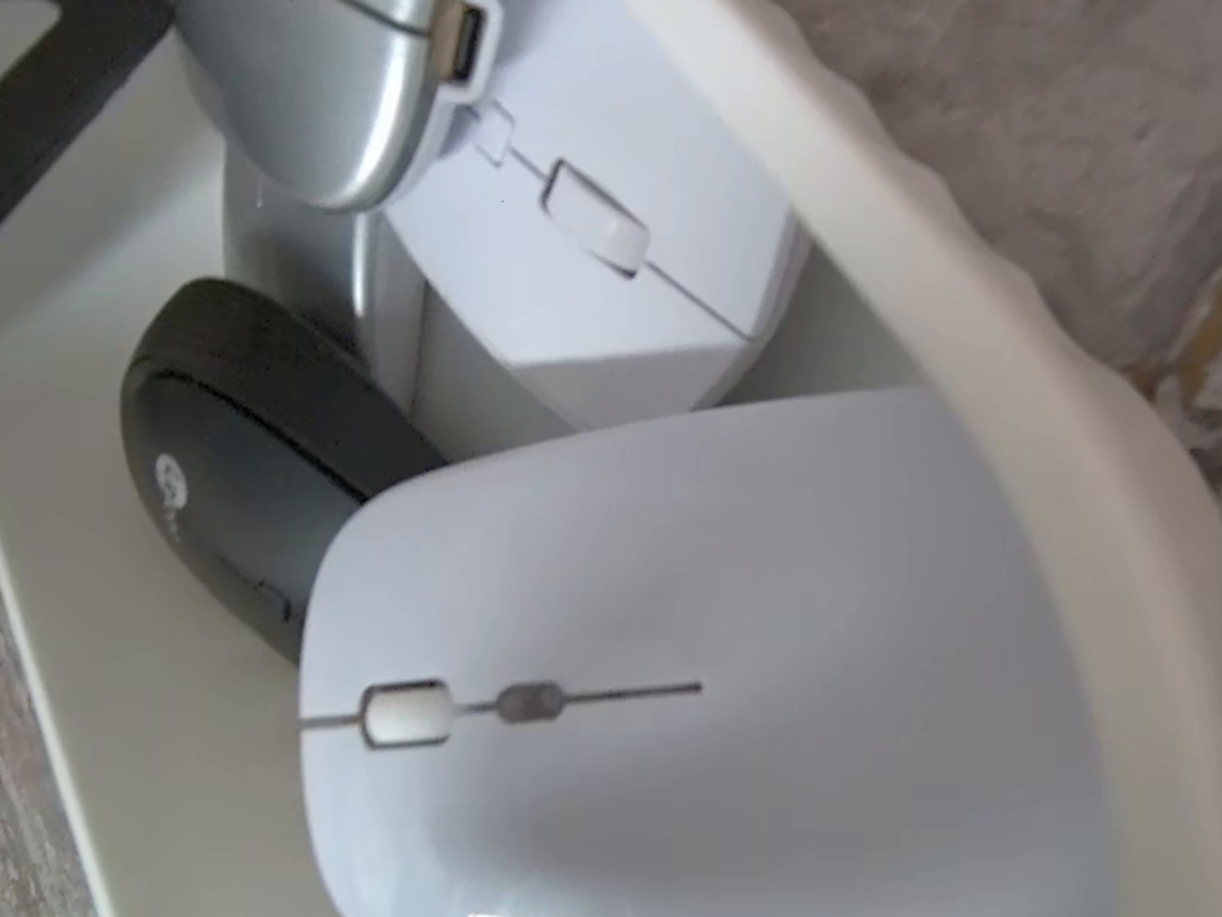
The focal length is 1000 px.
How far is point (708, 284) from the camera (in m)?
0.137
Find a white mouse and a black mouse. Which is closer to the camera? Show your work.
White mouse: at (595, 228), depth ≈ 14.4 cm
Black mouse: at (268, 437), depth ≈ 16.6 cm
Compare the depths: 14.4 < 16.6
Answer: white mouse
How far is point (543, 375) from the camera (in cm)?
15.3
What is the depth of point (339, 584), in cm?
12.8
